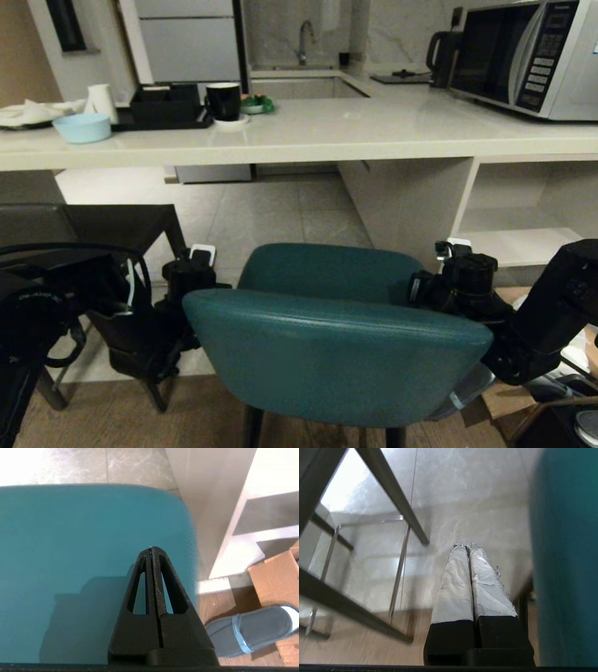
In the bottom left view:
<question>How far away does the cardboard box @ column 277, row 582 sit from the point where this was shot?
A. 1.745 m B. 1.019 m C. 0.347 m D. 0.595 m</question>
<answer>D. 0.595 m</answer>
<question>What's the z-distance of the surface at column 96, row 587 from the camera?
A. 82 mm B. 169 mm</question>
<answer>B. 169 mm</answer>
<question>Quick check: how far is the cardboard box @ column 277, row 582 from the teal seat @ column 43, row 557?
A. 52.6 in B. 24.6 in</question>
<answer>B. 24.6 in</answer>
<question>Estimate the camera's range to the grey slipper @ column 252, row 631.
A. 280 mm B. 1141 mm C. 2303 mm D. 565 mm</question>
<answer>D. 565 mm</answer>
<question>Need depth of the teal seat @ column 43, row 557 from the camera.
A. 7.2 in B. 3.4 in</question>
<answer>A. 7.2 in</answer>
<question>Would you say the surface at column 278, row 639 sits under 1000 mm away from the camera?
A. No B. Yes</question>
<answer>B. Yes</answer>
